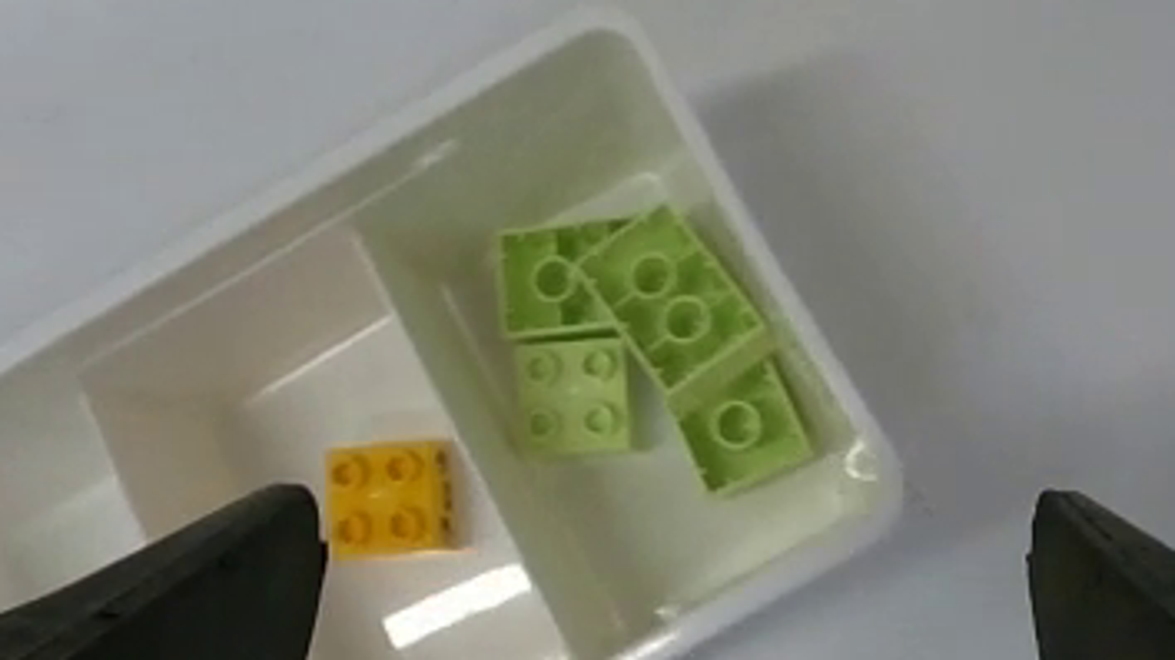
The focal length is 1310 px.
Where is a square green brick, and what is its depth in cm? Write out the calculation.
Pixel: (575, 379)
Edge pixels: (570, 339), (577, 451)
Span in pixels = √((577 − 570)² + (451 − 339)²) = 112 px
Physical span ≈ 3.2 cm
Distance from the camera = focal length × physical span / span in pixels = 1310 × 3.2 / 112 = 37.4 cm
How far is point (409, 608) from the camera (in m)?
0.385
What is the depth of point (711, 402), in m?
0.362
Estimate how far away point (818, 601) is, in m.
0.373
